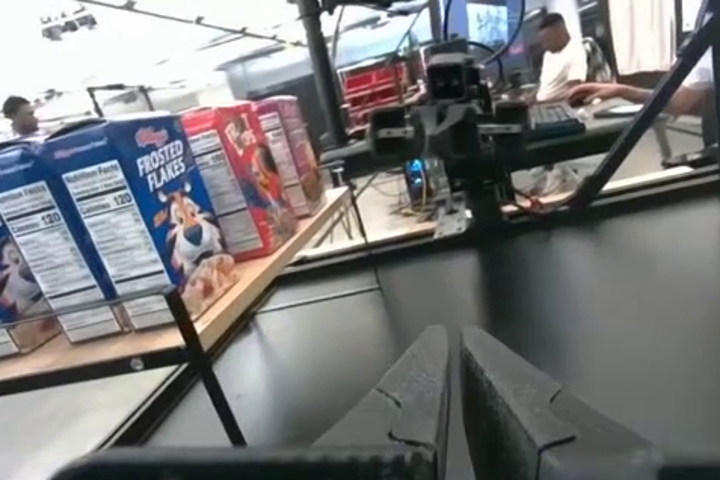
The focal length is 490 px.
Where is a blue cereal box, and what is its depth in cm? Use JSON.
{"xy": [23, 186], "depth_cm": 27.0}
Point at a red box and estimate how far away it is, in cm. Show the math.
Pixel: (255, 216)
Edges: (214, 108), (269, 253)
Size in the image = √((269 - 214)² + (253 - 108)²) = 155 px
True size ≈ 11.8 cm
Depth = focal length × true size / size in the image = 490 × 11.8 / 155 = 37.3 cm
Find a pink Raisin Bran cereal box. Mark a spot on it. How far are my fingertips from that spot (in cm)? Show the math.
Where the fingertips would meet: pixel (454, 346), depth ≈ 11.0 cm
Pink Raisin Bran cereal box: pixel (278, 110), depth ≈ 48.0 cm
Forward = object depth - fingertip depth = 48.0 - 11.0 = 37.0 cm
Right of the fingertips ≈ -13.8 cm
Down from the fingertips ≈ -16.7 cm
Distance = √(forward² + right² + down²) = √(37.0² + (-13.8)² + (-16.7)²) = 42.9 cm
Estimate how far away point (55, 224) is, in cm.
27.7
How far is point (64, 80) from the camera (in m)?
3.906
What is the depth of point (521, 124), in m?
0.556
